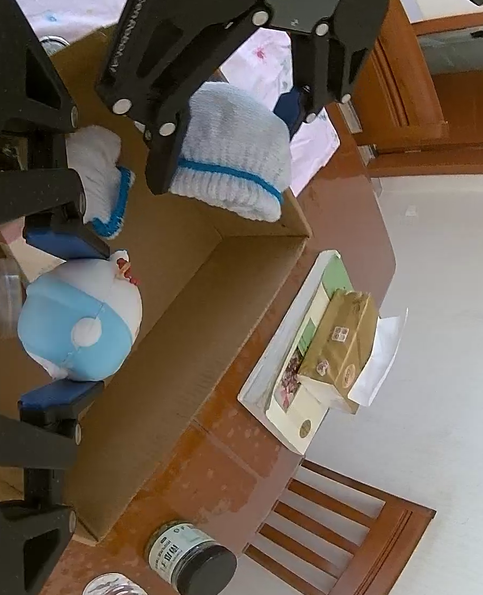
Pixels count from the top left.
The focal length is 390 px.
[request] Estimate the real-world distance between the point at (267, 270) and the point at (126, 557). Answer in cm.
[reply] The distance from the point at (267, 270) to the point at (126, 557) is 33.0 cm.
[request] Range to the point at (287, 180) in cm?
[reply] Relative to the camera, the point at (287, 180) sits at a depth of 21.5 cm.
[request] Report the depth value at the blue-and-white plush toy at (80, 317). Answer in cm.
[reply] Along the camera's viewing axis, the blue-and-white plush toy at (80, 317) is 10.8 cm out.
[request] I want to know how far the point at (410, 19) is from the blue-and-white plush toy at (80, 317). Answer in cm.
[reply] The straight-line distance between the point at (410, 19) and the blue-and-white plush toy at (80, 317) is 189.6 cm.
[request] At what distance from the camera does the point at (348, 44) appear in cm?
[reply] The distance from the camera to the point at (348, 44) is 16.6 cm.
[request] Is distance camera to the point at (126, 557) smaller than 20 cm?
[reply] no
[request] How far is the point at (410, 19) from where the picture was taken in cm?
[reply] Looking through the camera, the point at (410, 19) is about 130.3 cm away.
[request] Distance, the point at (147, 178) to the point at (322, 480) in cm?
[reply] The point at (147, 178) and the point at (322, 480) sit about 115.5 cm from each other.
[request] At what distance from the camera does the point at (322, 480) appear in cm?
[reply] In camera coordinates, the point at (322, 480) has a depth of 111.4 cm.
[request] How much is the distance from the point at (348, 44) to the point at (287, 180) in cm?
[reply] The real-world distance between the point at (348, 44) and the point at (287, 180) is approximately 8.5 cm.
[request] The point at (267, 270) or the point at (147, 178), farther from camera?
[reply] Depth comparison of the point at (267, 270) and the point at (147, 178): the farther is the point at (267, 270).
